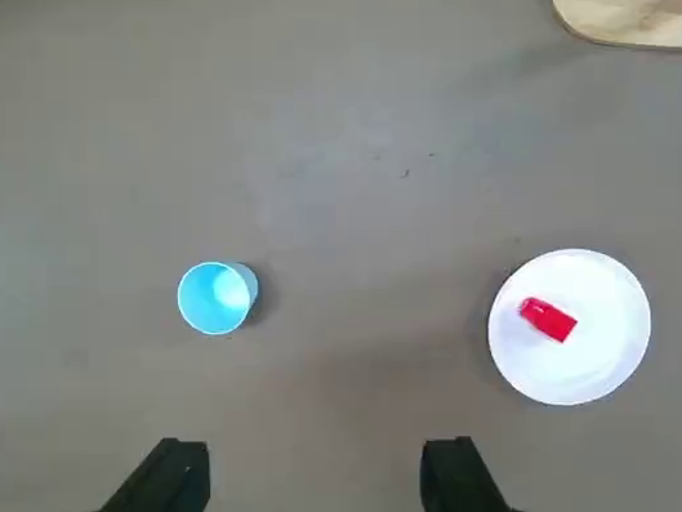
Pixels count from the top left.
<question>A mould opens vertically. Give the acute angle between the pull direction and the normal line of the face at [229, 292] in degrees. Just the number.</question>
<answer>2</answer>
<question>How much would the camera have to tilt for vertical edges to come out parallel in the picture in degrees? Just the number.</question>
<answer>83</answer>
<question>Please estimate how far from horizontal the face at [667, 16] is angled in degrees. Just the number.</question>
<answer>6</answer>
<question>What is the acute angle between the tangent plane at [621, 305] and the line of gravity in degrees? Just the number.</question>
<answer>86</answer>
